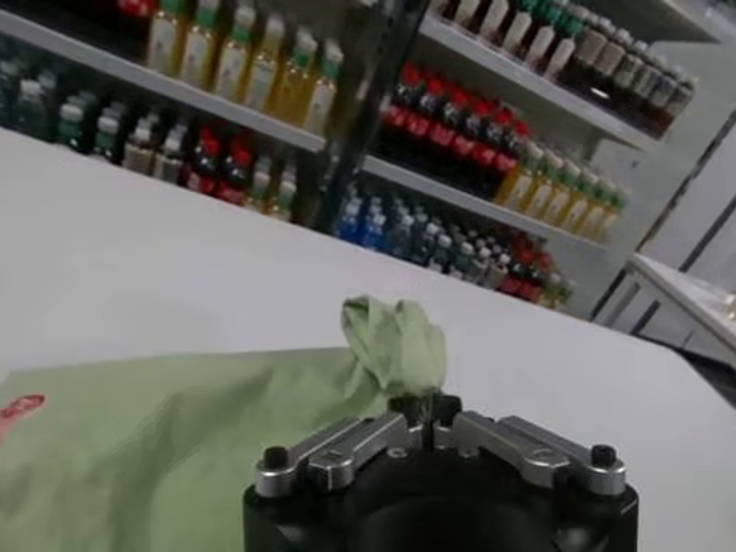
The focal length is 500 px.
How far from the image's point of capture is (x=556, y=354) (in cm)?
60.0

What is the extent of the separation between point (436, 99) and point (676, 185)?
2.519ft

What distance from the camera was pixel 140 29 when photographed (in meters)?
1.089

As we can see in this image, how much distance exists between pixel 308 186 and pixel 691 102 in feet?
3.807

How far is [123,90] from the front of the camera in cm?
132.4

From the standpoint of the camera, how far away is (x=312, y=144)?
1.239 metres

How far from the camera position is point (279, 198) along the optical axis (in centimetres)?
131.1

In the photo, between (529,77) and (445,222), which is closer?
(529,77)

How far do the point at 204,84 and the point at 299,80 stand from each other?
0.707 feet

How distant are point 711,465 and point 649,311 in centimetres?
232.1

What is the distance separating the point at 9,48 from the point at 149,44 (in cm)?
41.4

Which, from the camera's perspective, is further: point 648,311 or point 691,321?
point 648,311

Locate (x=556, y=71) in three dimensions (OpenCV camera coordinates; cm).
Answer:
(50.3, -54.3, 129.4)

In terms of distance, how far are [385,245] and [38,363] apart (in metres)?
1.171

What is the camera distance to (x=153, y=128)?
4.108ft

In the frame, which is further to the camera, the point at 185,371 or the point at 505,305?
the point at 505,305

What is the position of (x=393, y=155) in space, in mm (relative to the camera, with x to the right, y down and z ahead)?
(70, -321, 1324)

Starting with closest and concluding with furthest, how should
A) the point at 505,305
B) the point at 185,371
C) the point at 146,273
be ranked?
1. the point at 185,371
2. the point at 146,273
3. the point at 505,305

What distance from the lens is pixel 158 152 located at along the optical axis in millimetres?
1224

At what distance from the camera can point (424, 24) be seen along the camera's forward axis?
1148mm

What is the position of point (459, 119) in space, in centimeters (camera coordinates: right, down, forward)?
(24.4, -41.5, 131.0)

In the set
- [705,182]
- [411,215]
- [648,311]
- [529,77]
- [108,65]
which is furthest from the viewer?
[648,311]

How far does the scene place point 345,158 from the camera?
117.7 centimetres
